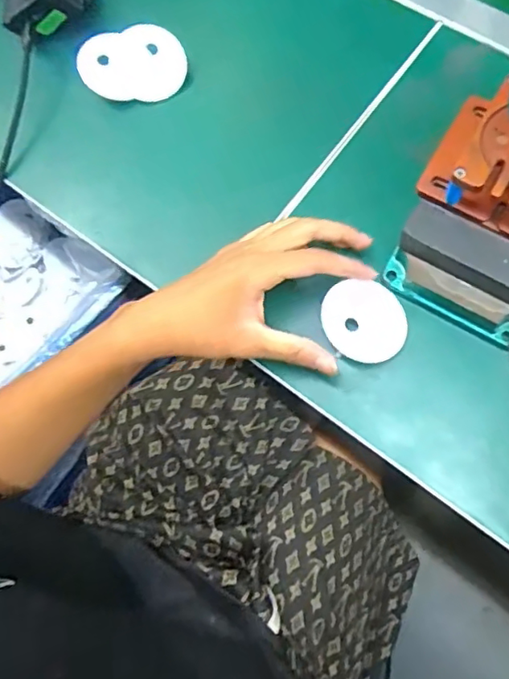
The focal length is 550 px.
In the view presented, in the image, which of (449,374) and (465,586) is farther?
(465,586)

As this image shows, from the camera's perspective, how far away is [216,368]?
53.4cm

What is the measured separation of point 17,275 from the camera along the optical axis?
0.912 meters

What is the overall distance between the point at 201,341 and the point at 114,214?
235mm

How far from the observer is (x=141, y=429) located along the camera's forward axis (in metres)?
0.534

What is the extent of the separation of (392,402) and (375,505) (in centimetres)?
19.5

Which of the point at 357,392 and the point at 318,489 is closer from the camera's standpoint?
the point at 357,392

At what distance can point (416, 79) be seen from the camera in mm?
439

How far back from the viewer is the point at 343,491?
53.0 cm

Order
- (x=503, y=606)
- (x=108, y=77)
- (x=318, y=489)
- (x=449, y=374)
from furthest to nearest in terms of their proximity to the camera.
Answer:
(x=503, y=606), (x=318, y=489), (x=108, y=77), (x=449, y=374)

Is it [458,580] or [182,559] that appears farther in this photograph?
[458,580]

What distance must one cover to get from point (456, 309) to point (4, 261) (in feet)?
2.472

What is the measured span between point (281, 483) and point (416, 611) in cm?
67.9

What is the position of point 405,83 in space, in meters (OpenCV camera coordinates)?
(0.132, -0.222, 0.439)

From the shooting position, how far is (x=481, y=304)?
0.359m

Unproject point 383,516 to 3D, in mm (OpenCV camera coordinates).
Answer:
(135, 175, 568)

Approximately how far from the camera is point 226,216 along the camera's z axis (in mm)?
572

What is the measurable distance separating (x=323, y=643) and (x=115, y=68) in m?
0.517

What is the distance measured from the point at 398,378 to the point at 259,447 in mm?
173

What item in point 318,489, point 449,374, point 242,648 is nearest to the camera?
point 449,374

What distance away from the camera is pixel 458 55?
1.449ft

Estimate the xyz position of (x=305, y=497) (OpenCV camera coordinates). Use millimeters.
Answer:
(53, 142, 529)

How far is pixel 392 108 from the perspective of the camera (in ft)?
1.445
